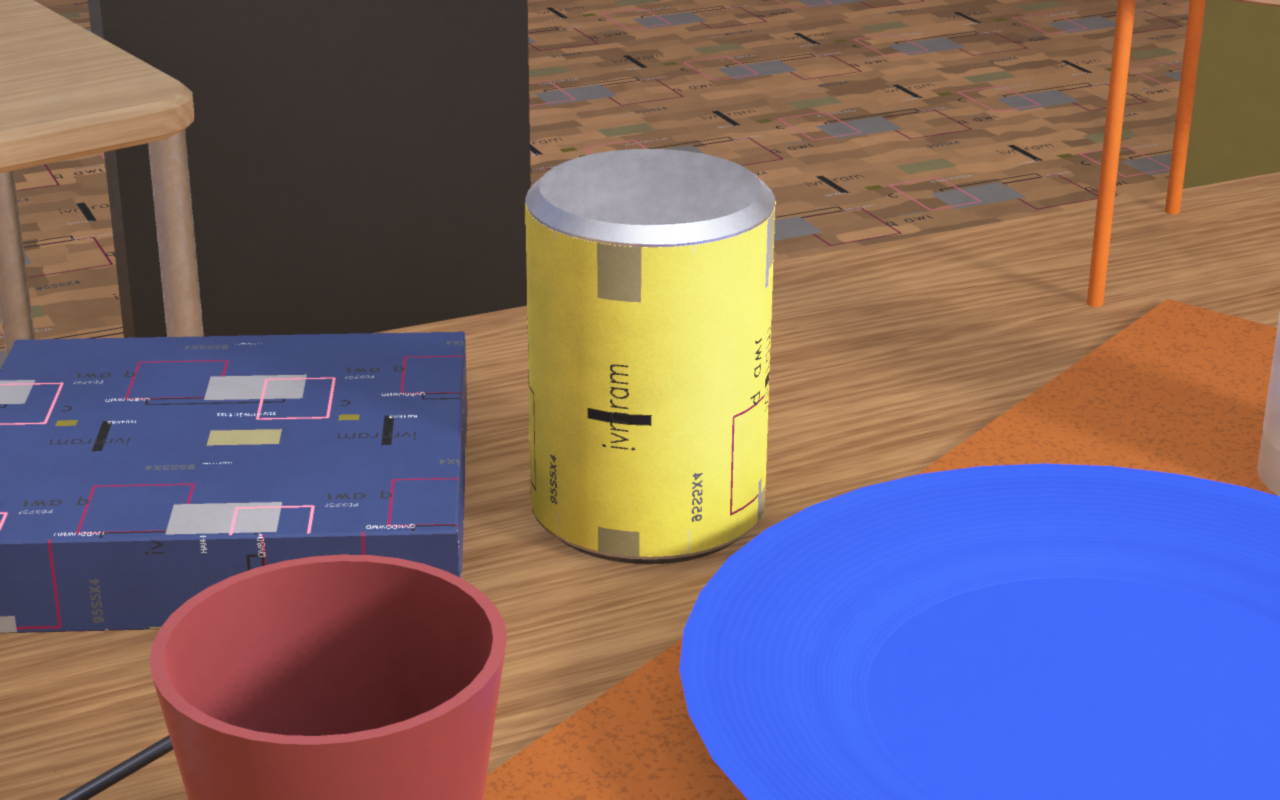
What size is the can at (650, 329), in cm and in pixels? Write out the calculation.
Real size ≈ 12.6 cm
Edges: (650, 149), (650, 563)
Apparent size = 563 - 149 = 414 px
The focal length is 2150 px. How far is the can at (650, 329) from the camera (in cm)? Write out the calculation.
Depth = focal length · real size / apparent size = 2150 · 12.6 / 414 = 65.4 cm
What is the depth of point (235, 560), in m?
0.610
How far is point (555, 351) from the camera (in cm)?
63.3
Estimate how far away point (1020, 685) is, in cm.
58.4
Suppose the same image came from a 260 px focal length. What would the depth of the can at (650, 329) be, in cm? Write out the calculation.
Depth = focal length · real size / apparent size = 260 · 12.6 / 414 = 7.9 cm
